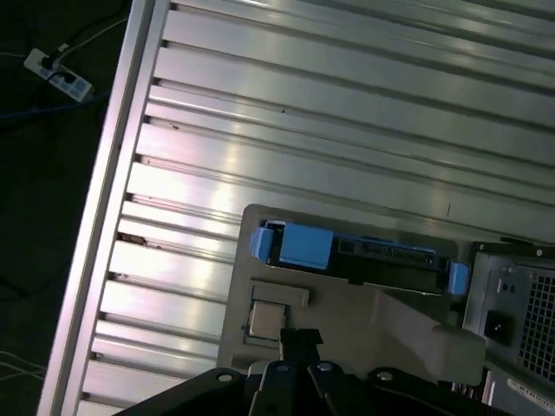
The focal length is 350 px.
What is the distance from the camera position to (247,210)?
338mm

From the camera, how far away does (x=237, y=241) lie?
1.122 feet

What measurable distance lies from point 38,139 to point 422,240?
1.269 metres

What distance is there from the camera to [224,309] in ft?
1.114

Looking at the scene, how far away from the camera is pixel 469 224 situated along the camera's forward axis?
350mm

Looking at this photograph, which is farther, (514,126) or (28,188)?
(28,188)

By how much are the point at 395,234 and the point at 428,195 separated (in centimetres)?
5.4

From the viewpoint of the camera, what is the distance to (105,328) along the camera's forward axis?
33.6 centimetres

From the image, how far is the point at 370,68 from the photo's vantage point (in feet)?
1.158

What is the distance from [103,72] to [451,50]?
1.165 m

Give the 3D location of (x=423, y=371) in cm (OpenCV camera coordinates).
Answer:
(14.6, 15.7, 33.6)

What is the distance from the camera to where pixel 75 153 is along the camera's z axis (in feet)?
3.776

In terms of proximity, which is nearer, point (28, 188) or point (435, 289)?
point (435, 289)

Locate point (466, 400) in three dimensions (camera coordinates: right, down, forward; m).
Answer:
(0.054, 0.053, 0.096)

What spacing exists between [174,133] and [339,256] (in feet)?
0.763

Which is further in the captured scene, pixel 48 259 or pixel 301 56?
pixel 48 259

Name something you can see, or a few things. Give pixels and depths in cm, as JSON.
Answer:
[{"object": "pale grey plate", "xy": [347, 312], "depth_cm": 33.5}]

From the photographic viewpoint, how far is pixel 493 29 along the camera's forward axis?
1.175ft
